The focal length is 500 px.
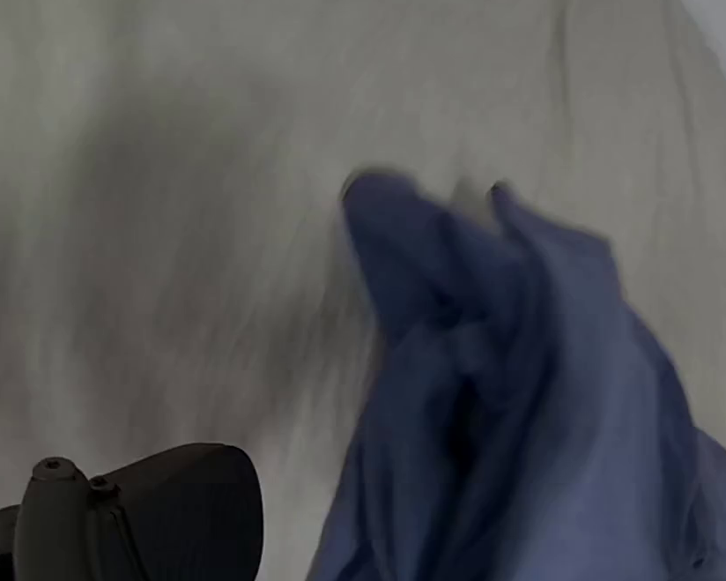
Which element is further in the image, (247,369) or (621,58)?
(621,58)

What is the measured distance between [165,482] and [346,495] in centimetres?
8.7

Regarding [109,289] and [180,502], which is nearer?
[180,502]

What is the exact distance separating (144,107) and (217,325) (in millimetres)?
64

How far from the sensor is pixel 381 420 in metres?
0.155

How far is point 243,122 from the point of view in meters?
0.153

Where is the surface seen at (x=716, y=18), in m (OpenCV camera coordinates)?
(0.780, -0.626, 0.823)

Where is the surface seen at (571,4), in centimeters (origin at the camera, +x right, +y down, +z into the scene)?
(15.0, -22.2, 32.0)

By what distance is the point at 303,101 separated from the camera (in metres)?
0.167

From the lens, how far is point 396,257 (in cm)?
16.8

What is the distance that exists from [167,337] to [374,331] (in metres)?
0.067

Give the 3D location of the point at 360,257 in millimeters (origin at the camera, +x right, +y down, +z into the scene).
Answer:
(-1, -11, 169)

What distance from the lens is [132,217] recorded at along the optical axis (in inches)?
5.06

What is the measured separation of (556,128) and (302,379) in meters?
0.209

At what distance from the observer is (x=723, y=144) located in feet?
1.812

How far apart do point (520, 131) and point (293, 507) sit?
0.203 meters

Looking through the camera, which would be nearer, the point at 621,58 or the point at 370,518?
the point at 370,518

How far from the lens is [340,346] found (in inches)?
6.25

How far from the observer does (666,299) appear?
0.313 metres

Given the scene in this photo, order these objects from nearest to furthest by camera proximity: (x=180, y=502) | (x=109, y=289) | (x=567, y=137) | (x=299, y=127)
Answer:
(x=180, y=502), (x=109, y=289), (x=299, y=127), (x=567, y=137)

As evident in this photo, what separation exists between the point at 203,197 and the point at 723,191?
588 mm

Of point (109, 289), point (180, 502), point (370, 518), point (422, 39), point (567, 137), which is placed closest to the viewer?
point (180, 502)

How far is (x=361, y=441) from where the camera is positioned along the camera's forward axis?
15.4 cm
